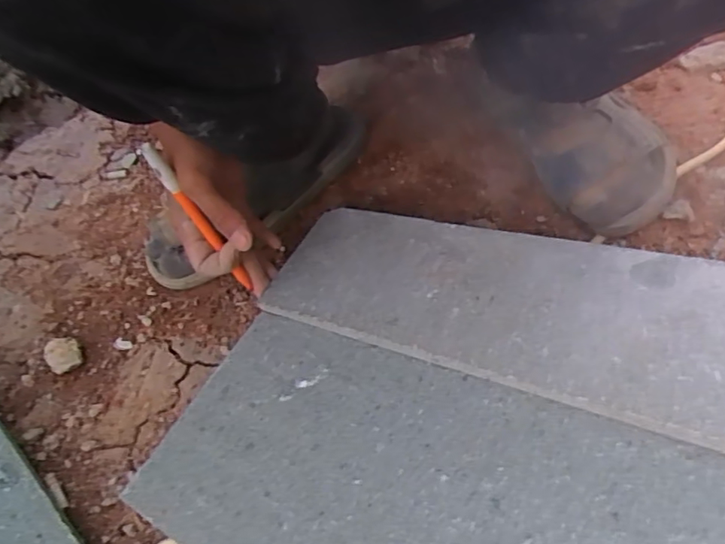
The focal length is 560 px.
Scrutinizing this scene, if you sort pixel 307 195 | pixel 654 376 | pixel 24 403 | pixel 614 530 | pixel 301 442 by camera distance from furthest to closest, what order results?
1. pixel 307 195
2. pixel 24 403
3. pixel 301 442
4. pixel 654 376
5. pixel 614 530

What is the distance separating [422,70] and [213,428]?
47.4cm

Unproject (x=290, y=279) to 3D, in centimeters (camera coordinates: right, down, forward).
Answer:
(-6.2, 0.7, 48.6)

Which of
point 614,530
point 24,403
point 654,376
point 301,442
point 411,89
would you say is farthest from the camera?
point 411,89

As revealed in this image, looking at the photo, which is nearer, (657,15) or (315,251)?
(657,15)

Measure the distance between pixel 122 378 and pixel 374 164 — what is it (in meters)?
0.318

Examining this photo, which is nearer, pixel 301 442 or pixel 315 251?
pixel 301 442

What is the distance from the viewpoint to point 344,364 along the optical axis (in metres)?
0.416

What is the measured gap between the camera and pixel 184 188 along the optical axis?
1.299ft

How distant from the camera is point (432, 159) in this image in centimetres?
57.5

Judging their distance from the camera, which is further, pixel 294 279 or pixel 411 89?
pixel 411 89

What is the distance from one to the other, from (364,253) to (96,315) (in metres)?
0.252

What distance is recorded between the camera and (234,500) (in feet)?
1.212

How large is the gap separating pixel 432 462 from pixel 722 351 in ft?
0.565

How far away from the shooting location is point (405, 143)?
0.586 m

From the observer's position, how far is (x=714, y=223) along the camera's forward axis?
1.634 feet

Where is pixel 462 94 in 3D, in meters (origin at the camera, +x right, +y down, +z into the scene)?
(0.113, -0.201, 0.635)

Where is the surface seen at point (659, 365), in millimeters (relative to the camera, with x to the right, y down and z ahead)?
(165, 52, 312)

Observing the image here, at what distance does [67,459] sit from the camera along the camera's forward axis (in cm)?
43.7

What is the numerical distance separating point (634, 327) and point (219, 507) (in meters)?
0.286

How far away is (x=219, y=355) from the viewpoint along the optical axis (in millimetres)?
483

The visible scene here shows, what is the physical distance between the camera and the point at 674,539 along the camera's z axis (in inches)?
10.50

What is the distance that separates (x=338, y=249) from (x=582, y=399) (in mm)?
244
